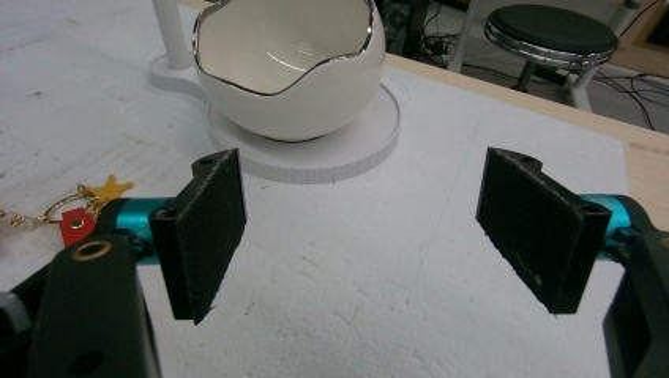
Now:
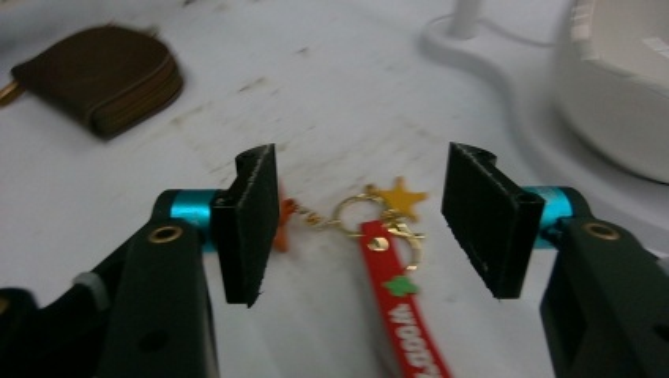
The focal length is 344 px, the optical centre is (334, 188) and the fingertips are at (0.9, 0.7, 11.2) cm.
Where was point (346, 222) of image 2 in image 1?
[55, 217]
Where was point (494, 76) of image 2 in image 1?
[201, 93]
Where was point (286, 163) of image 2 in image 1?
[3, 186]
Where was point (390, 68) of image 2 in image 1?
[119, 99]
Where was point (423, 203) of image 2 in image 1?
[129, 190]
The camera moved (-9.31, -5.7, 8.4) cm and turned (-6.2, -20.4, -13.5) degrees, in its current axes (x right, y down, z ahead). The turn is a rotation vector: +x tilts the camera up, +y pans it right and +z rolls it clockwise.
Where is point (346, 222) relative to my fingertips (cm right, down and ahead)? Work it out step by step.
Same point in image 1: (55, 217)
Lens distortion: small
Without the rotation = (55, 217) rotated by (6.2, 20.4, 13.5) degrees = (221, 136)
Shift in x = 221 − 346 = -125 px
Pixels from centre = 221 − 334 = -113 px
Depth = (focal length × move right − pixels from centre × move ahead) / shift = (344 × (-9.31) − (-113) × 8.4) / (-125) = (-3202.64 − (-949.2)) / (-125) = -2253.44 / (-125) = 18.0 cm
Right of the camera = (x − centre x) × depth / focal length = (346 − 334) × 18.0 / 344 = 0.6 cm
Down from the camera = (y − centre y) × depth / focal length = (222 − 188) × 18.0 / 344 = 1.8 cm
Offset = (right, down, depth) − fingertips = (0.6, 1.8, 18.0) − (0.9, 0.7, 11.2) = (-0.3, 1.1, 6.8) cm
Would the fingertips close on that exact spot? no
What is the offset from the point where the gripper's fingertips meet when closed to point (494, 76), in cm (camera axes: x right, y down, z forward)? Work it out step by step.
Same point in image 1: (201, 93)
Lens distortion: small
Without the rotation = (201, 93) rotated by (6.2, 20.4, 13.5) degrees = (355, 44)
Shift in x = 355 − 494 = -139 px
Pixels from centre = 355 − 334 = 21 px
Depth = (focal length × move right − pixels from centre × move ahead) / shift = (344 × (-9.31) − 21 × 8.4) / (-139) = (-3202.64 − 176.4) / (-139) = -3379.04 / (-139) = 24.3 cm
Right of the camera = (x − centre x) × depth / focal length = (494 − 334) × 24.3 / 344 = 11.3 cm
Down from the camera = (y − centre y) × depth / focal length = (76 − 188) × 24.3 / 344 = -7.9 cm
Offset = (right, down, depth) − fingertips = (11.3, -7.9, 24.3) − (0.9, 0.7, 11.2) = (10.4, -8.6, 13.1) cm
Would the fingertips close on that exact spot? no
